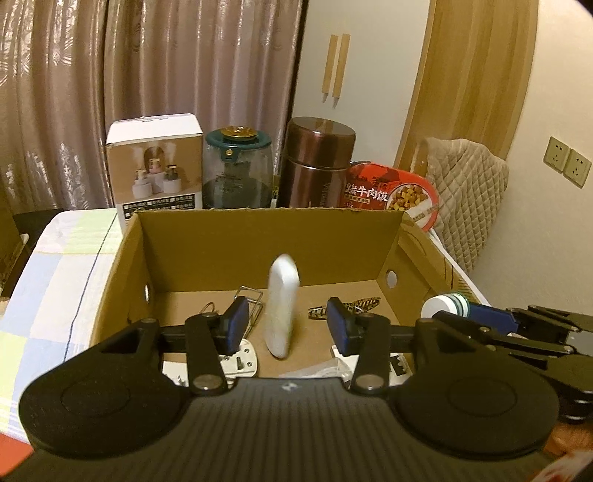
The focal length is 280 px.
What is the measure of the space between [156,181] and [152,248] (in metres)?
0.10

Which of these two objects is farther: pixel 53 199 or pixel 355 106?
pixel 53 199

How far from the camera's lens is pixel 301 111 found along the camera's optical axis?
1114 mm

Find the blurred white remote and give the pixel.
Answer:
(282, 306)

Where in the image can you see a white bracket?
(238, 357)

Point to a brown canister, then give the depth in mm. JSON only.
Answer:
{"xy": [317, 163], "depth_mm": 408}

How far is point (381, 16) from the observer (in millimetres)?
527

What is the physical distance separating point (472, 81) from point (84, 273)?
90.5 centimetres

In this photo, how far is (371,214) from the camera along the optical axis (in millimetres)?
334

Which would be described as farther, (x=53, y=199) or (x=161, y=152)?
(x=53, y=199)

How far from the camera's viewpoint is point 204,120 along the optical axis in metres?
1.16

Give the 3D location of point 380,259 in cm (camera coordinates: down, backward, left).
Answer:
(3.5, -38.7, -13.3)

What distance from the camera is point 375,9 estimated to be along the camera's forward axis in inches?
21.17

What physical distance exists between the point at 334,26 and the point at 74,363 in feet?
3.48

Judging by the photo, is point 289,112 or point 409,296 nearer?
point 409,296

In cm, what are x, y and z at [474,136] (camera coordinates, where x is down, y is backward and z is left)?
(-27.3, -60.3, -51.1)

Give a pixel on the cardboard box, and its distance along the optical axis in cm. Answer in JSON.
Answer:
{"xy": [259, 237], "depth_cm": 31.8}

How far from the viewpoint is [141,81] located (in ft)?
3.06

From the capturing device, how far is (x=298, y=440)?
0.04m

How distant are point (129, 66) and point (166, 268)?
3.580ft

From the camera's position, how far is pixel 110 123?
3.141ft
